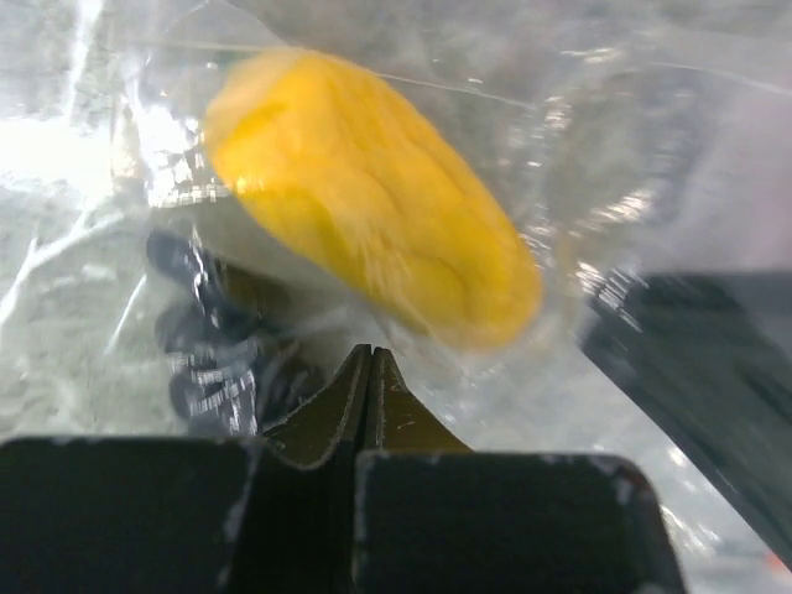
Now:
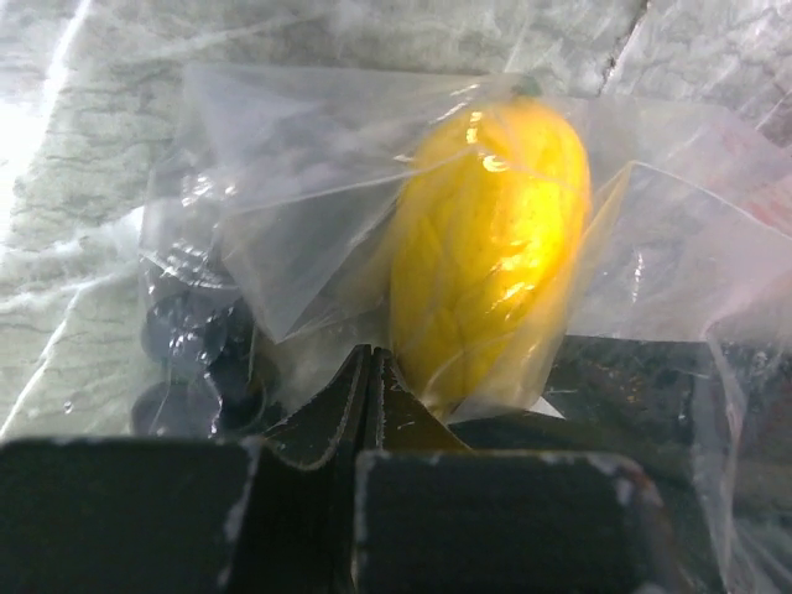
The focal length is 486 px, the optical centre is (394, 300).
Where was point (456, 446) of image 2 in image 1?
on the gripper
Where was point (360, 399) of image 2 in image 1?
on the gripper
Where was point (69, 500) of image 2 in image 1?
on the gripper
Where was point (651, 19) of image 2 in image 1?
out of view
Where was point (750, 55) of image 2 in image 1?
out of view
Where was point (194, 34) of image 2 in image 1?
out of view
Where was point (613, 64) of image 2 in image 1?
out of view
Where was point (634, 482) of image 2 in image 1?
on the gripper
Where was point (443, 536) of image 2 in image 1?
on the gripper
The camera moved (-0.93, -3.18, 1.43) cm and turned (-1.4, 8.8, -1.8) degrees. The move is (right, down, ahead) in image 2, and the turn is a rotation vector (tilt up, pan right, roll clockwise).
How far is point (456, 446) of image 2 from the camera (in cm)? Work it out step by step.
In image 1: it moves with the camera, so can't triangulate
Depth ≈ 7.8 cm
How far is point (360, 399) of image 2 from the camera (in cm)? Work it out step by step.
In image 1: it moves with the camera, so can't triangulate
Depth ≈ 10.0 cm
